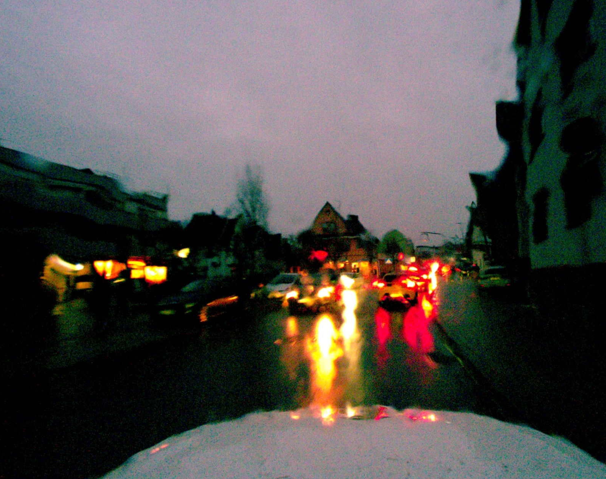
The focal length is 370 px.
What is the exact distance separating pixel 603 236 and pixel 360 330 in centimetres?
553

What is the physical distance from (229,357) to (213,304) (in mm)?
5825

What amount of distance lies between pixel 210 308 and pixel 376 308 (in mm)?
6778

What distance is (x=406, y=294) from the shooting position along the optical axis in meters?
15.1

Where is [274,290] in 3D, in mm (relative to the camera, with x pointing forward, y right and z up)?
(19462, -1408, -2647)

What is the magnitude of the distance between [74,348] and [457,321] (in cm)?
933

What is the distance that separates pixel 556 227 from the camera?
8238 millimetres

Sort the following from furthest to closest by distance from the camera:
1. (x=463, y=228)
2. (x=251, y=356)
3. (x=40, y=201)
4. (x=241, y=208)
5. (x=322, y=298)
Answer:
1. (x=463, y=228)
2. (x=40, y=201)
3. (x=241, y=208)
4. (x=322, y=298)
5. (x=251, y=356)

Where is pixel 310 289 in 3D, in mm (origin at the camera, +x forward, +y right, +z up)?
(15257, 379, -2087)

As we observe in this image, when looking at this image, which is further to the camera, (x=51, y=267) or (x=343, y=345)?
(x=51, y=267)

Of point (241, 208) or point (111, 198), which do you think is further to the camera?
point (111, 198)

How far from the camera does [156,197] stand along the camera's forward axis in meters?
42.2

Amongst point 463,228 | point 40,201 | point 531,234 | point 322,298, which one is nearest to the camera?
point 531,234

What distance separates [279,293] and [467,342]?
13222mm

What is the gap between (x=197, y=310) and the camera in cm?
1208

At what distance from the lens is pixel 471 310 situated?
39.3ft

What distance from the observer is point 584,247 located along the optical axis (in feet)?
17.5

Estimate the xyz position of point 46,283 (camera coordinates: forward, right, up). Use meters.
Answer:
(12.18, -7.59, -1.35)

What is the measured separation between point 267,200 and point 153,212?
28.0m

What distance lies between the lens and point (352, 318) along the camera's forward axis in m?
11.6

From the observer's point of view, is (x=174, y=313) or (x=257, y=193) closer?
(x=174, y=313)

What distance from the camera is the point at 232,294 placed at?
13656 millimetres

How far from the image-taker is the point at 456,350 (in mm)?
6348
